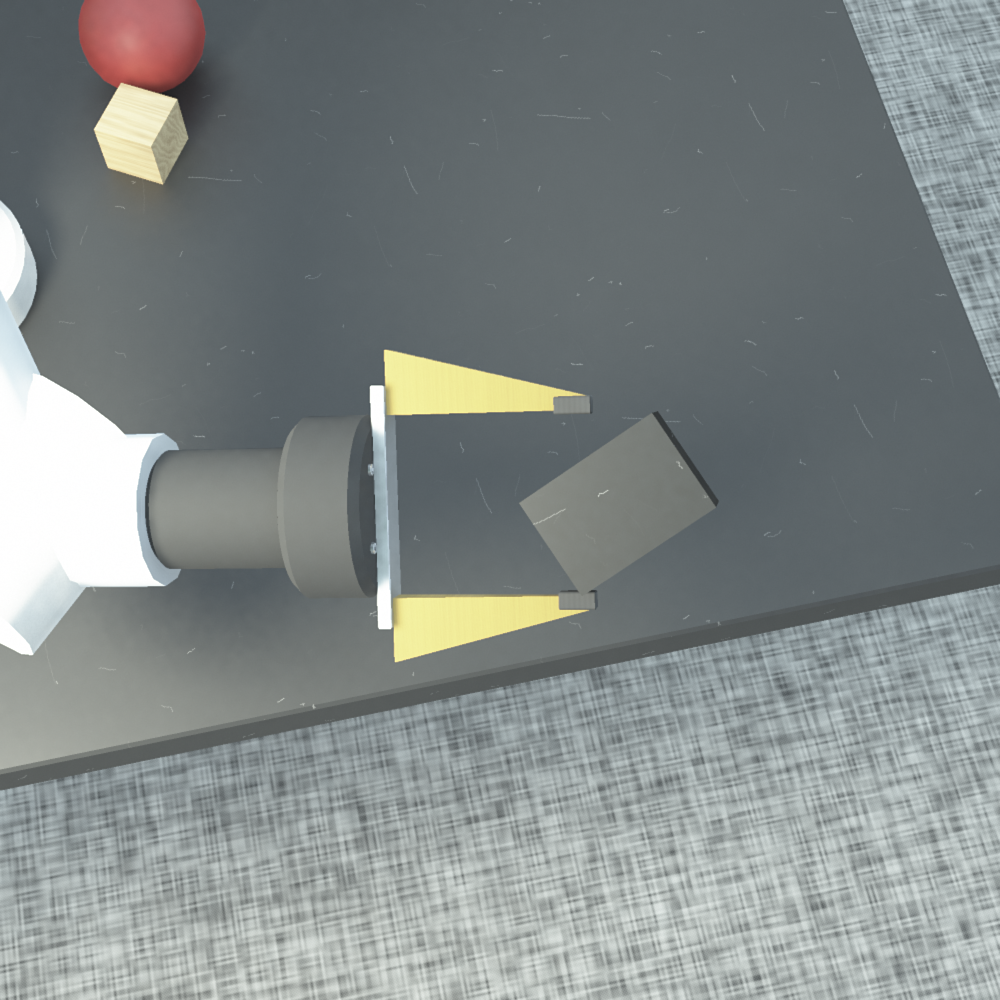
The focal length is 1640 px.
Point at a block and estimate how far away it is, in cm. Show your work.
Position in the image: (619, 503)
Endpoints: (551, 549), (688, 457)
Span in the image = √((688 − 551)² + (549 − 457)²) = 165 px
Physical span ≈ 6.9 cm
Depth = focal length × physical span ÷ span in the image = 1640 × 6.9 ÷ 165 = 68.6 cm
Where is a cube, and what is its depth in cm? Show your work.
Position in the image: (141, 133)
Endpoints: (99, 120), (183, 145)
Span in the image = √((183 − 99)² + (145 − 120)²) = 88 px
Physical span ≈ 5.5 cm
Depth = focal length × physical span ÷ span in the image = 1640 × 5.5 ÷ 88 = 102.5 cm
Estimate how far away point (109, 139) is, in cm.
99.7
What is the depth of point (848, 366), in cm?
96.0
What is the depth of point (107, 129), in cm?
99.3
